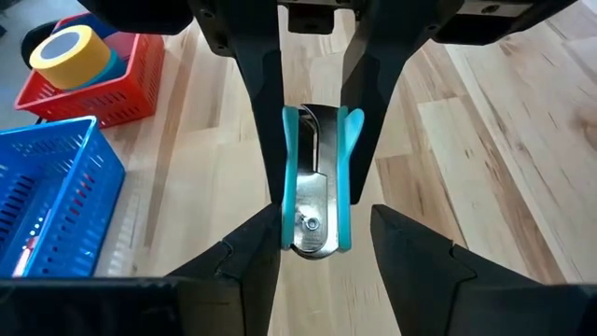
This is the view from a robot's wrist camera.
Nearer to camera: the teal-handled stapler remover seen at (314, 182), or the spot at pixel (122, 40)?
the teal-handled stapler remover seen at (314, 182)
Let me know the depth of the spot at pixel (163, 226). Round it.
9 inches
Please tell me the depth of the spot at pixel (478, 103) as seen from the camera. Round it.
10 inches
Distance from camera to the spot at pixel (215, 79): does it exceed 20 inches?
nope
